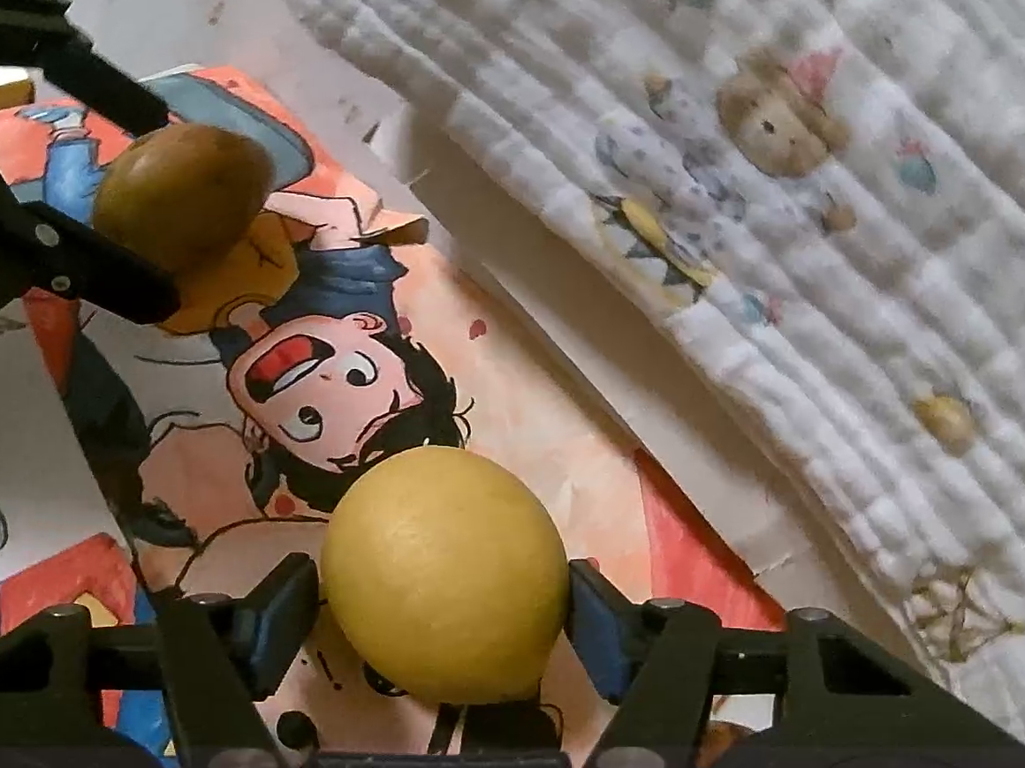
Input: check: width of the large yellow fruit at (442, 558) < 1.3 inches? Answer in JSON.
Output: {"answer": false}
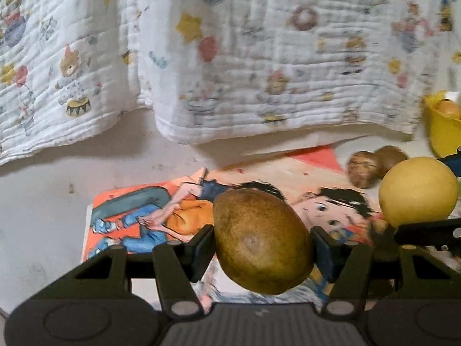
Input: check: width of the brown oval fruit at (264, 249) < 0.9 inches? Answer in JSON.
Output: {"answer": false}
